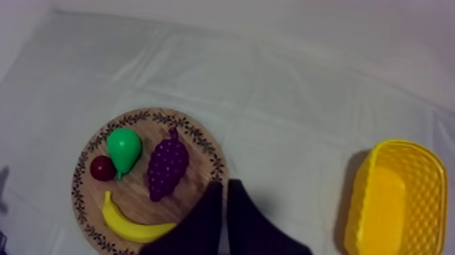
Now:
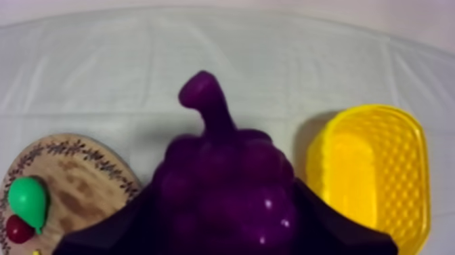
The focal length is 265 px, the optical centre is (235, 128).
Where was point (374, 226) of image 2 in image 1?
[397, 250]
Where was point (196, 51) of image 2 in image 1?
[289, 82]
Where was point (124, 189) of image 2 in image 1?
[212, 163]
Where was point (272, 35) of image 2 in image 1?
[346, 85]
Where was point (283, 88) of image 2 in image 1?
[347, 125]
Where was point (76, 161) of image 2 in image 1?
[177, 132]
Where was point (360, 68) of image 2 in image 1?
[407, 125]
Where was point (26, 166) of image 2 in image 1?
[127, 124]
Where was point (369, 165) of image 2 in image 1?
[401, 198]
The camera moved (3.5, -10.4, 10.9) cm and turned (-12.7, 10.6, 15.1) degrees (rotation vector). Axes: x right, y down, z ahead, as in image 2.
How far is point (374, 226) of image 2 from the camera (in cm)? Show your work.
Match in image 1: (397, 250)
Lens distortion: too large to triangulate
Depth ~ 36.9 cm
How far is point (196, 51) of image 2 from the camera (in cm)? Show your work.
Match in image 1: (289, 82)
Lens distortion: small
Corrected for the turn = (289, 82) rotated by (12.7, -10.6, -15.1) degrees = (219, 13)
Parallax in y = 13 - 51 = -38 px
Pixels from centre = 13 - 128 = -115 px
Depth = (focal length * move down - pixels from centre * move ahead) / parallax = (265 * (-10.4) - (-115) * 10.9) / (-38) = (-2756 - (-1253.5)) / (-38) = -1502.5 / (-38) = 39.5 cm
